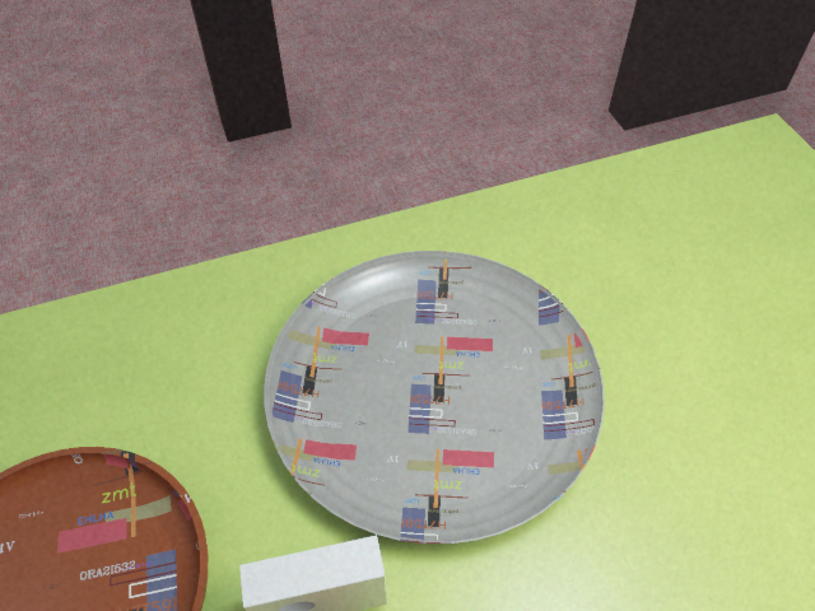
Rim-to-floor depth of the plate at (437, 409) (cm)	2.0
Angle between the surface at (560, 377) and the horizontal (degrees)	20
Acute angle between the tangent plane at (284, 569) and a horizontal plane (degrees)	0
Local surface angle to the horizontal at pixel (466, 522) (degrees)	24
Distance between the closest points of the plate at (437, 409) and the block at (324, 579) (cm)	1.3
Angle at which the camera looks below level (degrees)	53
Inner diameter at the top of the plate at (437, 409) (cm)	24.9
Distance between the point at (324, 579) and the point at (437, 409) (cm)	16.9
